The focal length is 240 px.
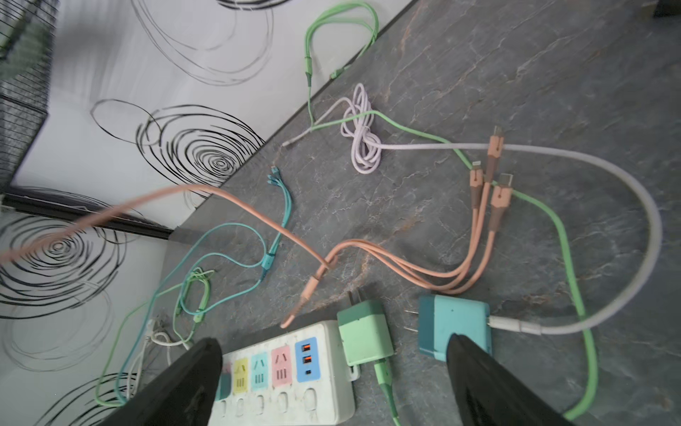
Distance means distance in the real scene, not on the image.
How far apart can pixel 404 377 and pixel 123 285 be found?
0.894m

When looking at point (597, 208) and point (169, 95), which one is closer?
point (597, 208)

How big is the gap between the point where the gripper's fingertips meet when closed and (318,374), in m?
0.163

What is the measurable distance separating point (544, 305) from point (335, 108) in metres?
0.330

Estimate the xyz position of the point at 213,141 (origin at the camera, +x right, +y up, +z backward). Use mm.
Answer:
(-281, 153, -560)

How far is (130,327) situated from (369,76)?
2.999 feet

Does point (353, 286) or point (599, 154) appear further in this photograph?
point (353, 286)

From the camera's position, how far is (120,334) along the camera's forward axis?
0.694 meters

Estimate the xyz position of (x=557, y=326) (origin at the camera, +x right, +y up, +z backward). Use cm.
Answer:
(14.2, -6.8, -15.0)

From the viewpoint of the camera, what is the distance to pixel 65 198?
69.5 cm

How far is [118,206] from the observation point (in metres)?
0.753

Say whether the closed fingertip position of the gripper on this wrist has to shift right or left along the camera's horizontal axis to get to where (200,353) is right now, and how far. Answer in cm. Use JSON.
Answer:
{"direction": "left", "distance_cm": 4.4}

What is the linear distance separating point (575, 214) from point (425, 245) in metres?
0.103

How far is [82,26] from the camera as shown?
352mm

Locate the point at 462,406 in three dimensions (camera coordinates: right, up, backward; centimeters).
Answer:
(4.6, -6.4, -8.3)

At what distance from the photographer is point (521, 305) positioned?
0.165 m

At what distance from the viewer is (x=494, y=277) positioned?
18.0 cm

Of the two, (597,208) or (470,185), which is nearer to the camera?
(597,208)

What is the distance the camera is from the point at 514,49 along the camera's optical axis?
0.215 metres

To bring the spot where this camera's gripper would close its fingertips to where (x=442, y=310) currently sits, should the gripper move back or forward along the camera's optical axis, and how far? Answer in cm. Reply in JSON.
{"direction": "forward", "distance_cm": 7.8}

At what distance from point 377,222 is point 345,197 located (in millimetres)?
60

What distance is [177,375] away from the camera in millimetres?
71

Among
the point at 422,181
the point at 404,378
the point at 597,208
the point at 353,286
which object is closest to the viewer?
the point at 597,208

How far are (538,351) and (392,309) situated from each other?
0.346 feet

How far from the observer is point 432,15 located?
29.1 cm

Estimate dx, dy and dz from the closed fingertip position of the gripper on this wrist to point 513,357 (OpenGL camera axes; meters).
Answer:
(0.123, -0.042, -0.066)

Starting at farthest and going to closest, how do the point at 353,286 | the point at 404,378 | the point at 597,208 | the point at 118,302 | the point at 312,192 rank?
the point at 118,302 > the point at 312,192 > the point at 353,286 > the point at 404,378 > the point at 597,208
